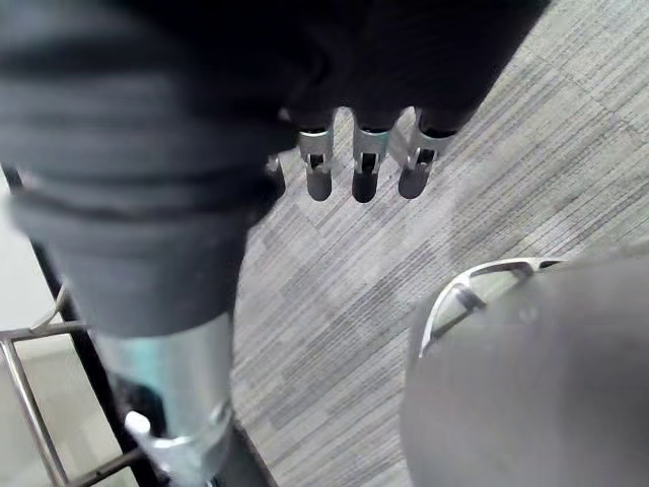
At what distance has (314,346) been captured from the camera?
2.115ft

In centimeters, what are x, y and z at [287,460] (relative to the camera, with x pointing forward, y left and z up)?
(67.9, 6.4, -45.1)

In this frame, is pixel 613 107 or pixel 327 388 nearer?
pixel 613 107

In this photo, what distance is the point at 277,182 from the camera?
0.214 feet

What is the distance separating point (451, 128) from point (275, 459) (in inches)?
30.78

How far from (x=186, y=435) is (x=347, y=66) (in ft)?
0.342

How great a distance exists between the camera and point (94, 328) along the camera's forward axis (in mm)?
66

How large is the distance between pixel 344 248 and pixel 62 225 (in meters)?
0.570

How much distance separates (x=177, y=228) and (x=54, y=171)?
2.0cm

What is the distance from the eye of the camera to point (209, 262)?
0.062 m

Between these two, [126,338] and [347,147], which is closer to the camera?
[126,338]

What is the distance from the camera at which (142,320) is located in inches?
2.49

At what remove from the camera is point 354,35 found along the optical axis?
0.060 meters

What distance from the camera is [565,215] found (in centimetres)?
48.0

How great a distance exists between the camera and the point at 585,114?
46.8 cm

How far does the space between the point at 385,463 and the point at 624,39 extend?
81.5 cm

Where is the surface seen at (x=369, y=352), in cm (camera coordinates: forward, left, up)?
(60.0, -10.4, -18.9)

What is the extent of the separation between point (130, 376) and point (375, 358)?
0.575 m

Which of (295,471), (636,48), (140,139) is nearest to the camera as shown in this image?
(140,139)

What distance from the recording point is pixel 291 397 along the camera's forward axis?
67.0 cm

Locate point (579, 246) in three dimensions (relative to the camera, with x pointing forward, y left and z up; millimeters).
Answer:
(474, -408, 15)

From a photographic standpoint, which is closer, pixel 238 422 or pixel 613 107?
pixel 613 107

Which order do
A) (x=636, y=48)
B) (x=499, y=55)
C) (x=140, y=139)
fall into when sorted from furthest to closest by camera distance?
(x=636, y=48) → (x=499, y=55) → (x=140, y=139)
